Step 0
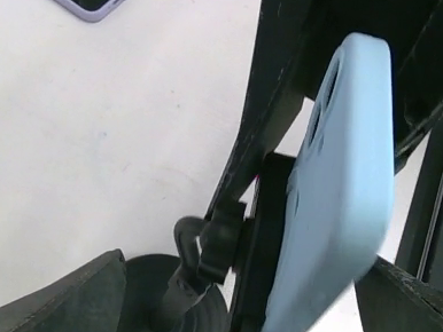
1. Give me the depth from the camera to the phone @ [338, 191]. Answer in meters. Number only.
0.106
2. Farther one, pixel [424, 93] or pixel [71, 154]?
pixel [71, 154]
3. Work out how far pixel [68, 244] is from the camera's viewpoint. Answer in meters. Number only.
0.360
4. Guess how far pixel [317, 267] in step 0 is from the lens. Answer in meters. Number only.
0.112
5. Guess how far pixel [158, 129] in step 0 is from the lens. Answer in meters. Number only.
0.429
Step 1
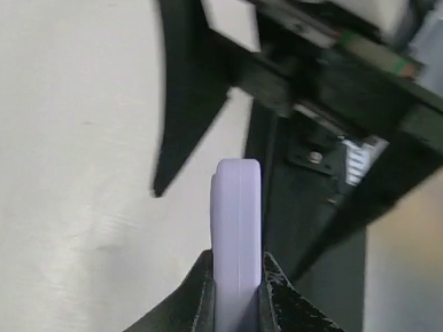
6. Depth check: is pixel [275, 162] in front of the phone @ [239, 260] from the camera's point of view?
no
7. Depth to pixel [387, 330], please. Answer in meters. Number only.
0.487
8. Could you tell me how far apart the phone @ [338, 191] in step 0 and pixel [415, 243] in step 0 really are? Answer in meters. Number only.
0.393
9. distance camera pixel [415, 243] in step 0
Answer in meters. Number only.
0.451
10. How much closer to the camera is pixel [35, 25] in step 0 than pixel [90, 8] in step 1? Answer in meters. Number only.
0.076
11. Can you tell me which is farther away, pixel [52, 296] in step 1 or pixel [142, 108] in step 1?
pixel [142, 108] in step 1
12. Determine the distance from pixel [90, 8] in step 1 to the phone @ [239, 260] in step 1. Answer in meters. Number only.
0.474
